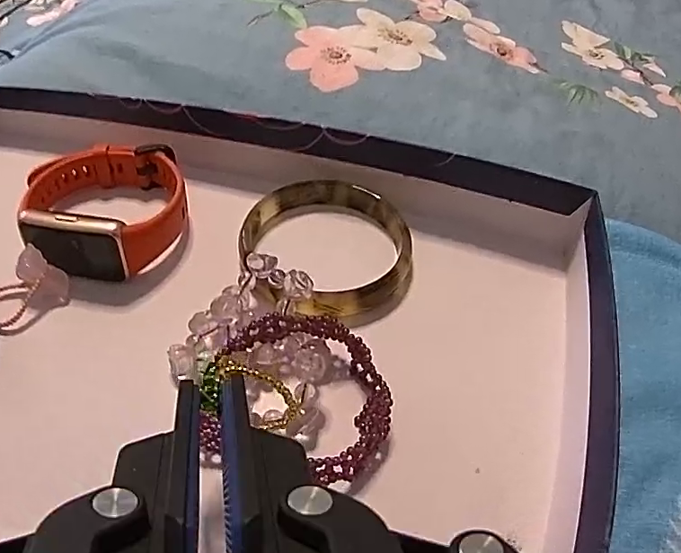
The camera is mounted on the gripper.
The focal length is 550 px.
1. Which one's nearer, the surface at x=473, y=452 or the surface at x=373, y=320?
surface at x=473, y=452
2. So how far away from us is the surface at x=399, y=394 in this picture in inches? A rough figure will do.
7
3. Find the distance between the surface at x=479, y=55 and the camera. Give it in inches. A rough figure will do.
19
4. camera to the surface at x=314, y=301 distance pls
Give it in inches. A rough figure will do.
7
5. Depth to the surface at x=555, y=392, please. Give it in inches. A rough figure will do.
7
